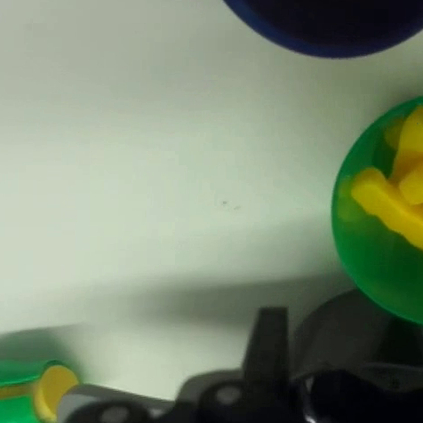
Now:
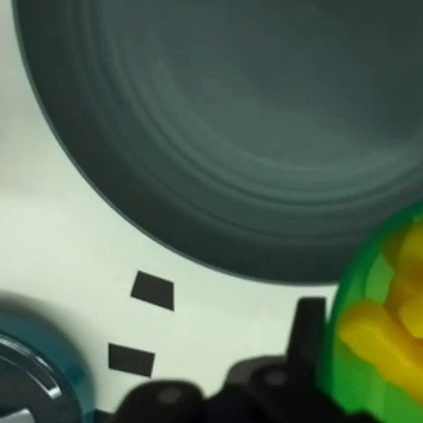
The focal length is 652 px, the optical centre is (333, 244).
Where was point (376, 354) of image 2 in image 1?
moved
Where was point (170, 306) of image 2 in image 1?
out of view
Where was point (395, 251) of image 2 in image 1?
moved
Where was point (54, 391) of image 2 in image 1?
out of view
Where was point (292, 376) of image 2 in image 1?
on the gripper
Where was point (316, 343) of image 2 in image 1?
on the gripper
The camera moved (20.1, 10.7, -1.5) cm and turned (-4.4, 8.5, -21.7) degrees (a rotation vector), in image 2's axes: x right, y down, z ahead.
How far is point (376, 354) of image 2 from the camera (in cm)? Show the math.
In image 1: it moved, so can't triangulate
Depth: about 15.4 cm
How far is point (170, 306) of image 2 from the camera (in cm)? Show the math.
In image 1: out of view, so can't triangulate
Depth: about 37.1 cm
